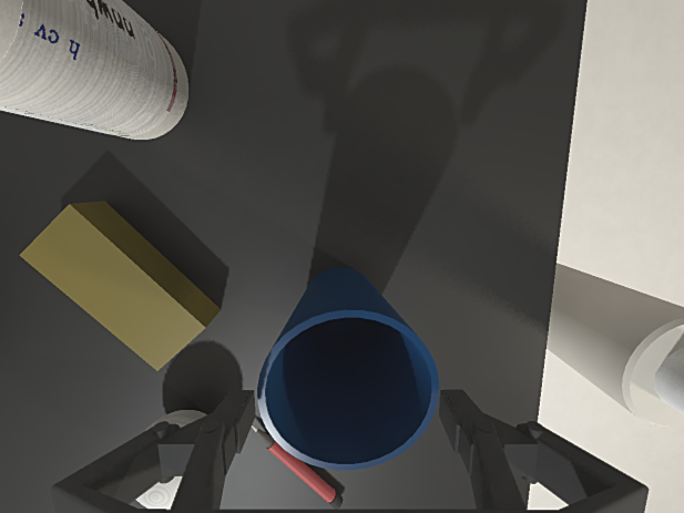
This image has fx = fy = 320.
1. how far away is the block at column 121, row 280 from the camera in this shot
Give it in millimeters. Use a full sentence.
From the viewpoint of this photo, the block at column 121, row 280 is 185 mm away.
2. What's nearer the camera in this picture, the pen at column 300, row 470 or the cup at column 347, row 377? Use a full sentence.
The pen at column 300, row 470 and the cup at column 347, row 377 differ in depth, and the closer of them is the cup.
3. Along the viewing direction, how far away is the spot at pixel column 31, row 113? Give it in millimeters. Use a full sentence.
From where the picture was taken, the spot at pixel column 31, row 113 is about 121 mm away.
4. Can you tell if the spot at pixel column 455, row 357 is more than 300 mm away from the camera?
nope
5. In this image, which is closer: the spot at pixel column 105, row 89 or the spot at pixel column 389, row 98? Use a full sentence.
Between the spot at pixel column 389, row 98 and the spot at pixel column 105, row 89, the nearer to the camera turns out to be the spot at pixel column 105, row 89.
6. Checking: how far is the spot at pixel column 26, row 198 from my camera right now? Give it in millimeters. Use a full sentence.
Along the camera's viewing axis, the spot at pixel column 26, row 198 is 199 mm out.
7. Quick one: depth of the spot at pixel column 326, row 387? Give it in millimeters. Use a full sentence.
The scene depth at the spot at pixel column 326, row 387 is 172 mm.
